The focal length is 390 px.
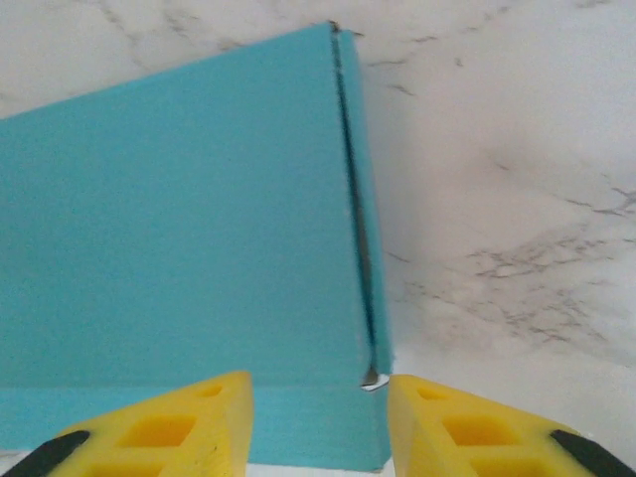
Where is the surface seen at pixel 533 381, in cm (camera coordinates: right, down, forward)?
(8.5, 5.5, 15.3)

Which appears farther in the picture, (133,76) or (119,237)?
(133,76)

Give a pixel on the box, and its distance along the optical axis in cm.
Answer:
(179, 220), 16.3 cm

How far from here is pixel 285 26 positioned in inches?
6.98

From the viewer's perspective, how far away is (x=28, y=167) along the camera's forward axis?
7.68 inches

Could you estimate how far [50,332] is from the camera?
17.9 cm

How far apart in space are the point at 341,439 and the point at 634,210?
0.436 feet

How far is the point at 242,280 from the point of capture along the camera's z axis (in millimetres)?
151

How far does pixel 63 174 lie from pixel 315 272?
0.14 meters

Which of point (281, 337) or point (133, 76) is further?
point (133, 76)

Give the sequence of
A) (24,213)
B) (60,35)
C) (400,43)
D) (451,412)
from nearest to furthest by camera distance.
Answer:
1. (451,412)
2. (400,43)
3. (24,213)
4. (60,35)

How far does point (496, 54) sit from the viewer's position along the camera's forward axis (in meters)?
0.15

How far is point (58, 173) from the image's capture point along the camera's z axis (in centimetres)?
18.8

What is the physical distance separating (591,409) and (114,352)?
19.2 cm

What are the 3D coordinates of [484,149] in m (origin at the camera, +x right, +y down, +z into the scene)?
(0.066, -0.037, 0.155)

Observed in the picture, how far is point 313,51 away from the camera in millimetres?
151

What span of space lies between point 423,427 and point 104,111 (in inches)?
7.47

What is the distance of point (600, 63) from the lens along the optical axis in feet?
0.47
